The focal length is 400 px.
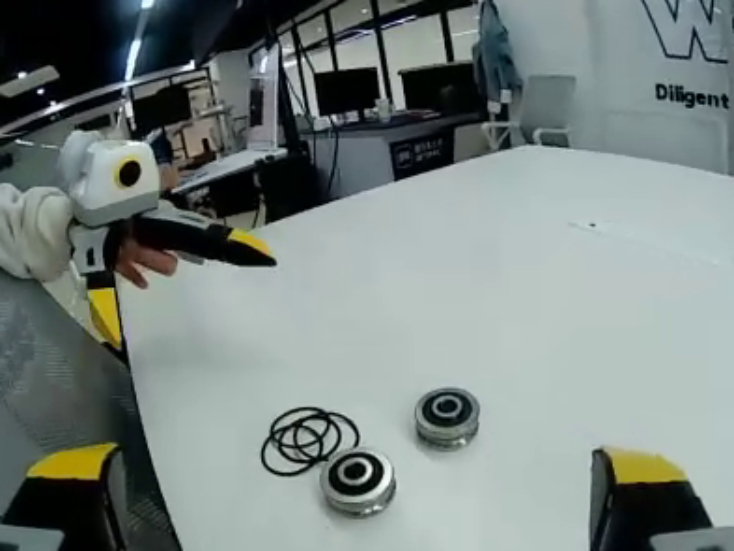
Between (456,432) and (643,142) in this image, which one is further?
(643,142)

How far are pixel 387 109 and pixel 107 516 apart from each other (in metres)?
2.747

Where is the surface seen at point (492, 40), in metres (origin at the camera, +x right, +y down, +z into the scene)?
(0.801, -1.464, 2.075)

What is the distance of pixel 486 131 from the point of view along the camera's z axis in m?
2.349

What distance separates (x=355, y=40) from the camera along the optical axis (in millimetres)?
4185

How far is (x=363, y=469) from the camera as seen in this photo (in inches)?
7.88

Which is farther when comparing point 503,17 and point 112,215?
point 503,17

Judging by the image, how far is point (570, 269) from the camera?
0.399 meters

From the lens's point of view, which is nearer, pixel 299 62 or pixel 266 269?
pixel 266 269

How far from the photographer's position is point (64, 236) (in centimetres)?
28.0

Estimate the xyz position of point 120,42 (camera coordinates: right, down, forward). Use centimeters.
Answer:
(-307.1, -294.5, 361.6)

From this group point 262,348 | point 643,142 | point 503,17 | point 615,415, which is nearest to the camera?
point 615,415

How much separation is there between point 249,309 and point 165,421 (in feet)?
0.589

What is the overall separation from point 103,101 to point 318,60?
330.8 cm

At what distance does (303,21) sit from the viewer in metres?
4.560

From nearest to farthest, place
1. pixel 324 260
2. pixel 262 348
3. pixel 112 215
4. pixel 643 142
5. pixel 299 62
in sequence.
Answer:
pixel 112 215 → pixel 262 348 → pixel 324 260 → pixel 643 142 → pixel 299 62

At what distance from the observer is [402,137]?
2.223m

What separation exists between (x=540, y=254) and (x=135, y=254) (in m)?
0.437

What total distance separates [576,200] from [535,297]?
34.2 cm

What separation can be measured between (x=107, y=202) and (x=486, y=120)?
257.1 centimetres

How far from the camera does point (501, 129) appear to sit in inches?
93.33

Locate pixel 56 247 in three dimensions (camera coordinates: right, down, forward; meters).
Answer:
(-0.281, -0.024, 0.279)

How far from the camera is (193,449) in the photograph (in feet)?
0.809
